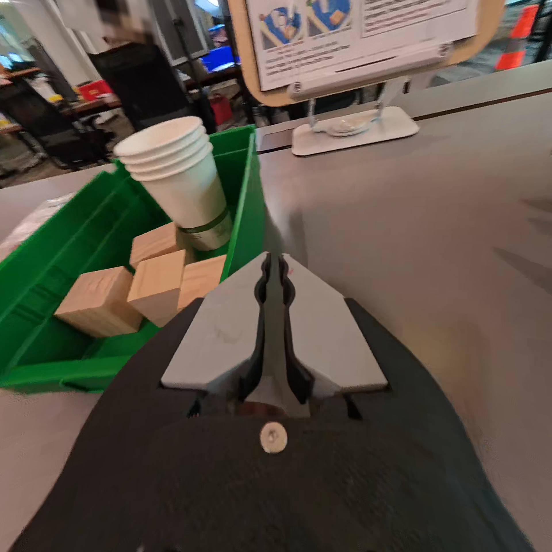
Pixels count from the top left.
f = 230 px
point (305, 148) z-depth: 45.8 centimeters
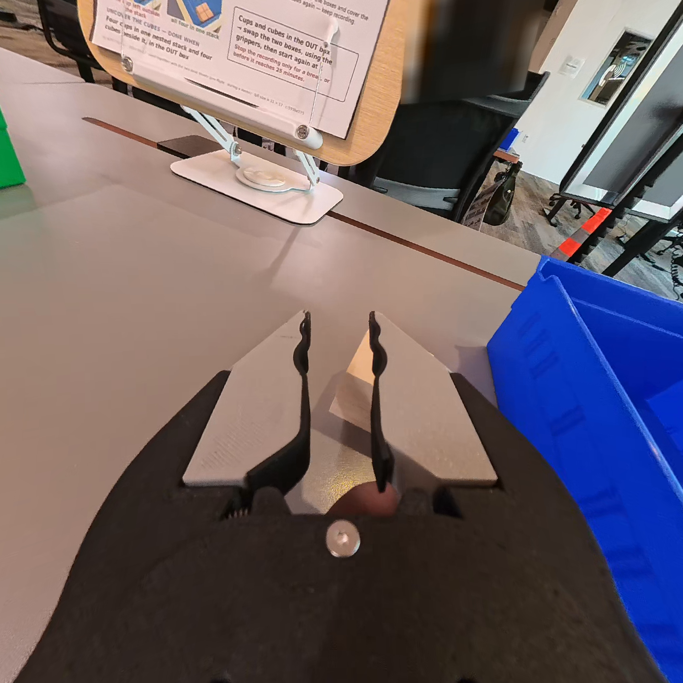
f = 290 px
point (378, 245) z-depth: 40.7 centimeters
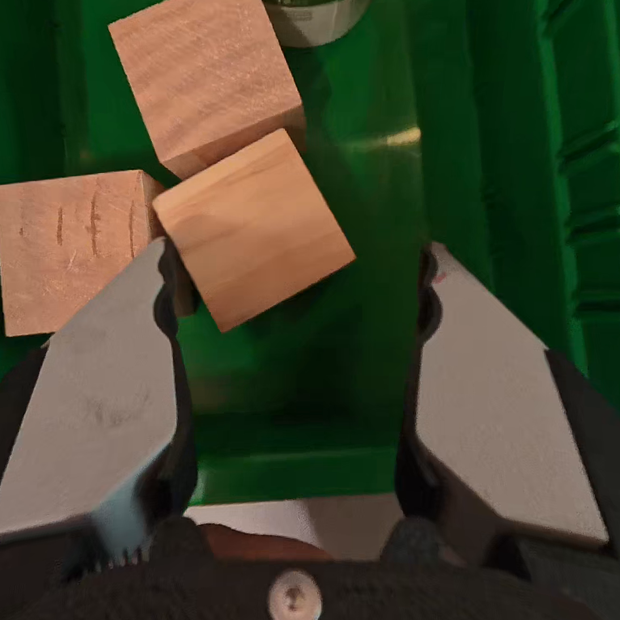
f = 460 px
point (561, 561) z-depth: 6.0 centimeters
